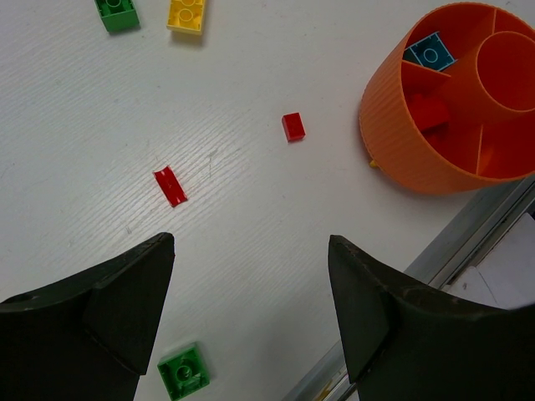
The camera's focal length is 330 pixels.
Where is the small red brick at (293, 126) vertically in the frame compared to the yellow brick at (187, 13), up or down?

down

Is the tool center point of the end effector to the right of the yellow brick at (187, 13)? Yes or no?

yes

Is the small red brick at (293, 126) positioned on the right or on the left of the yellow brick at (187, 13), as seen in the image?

right

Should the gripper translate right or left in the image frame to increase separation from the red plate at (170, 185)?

right

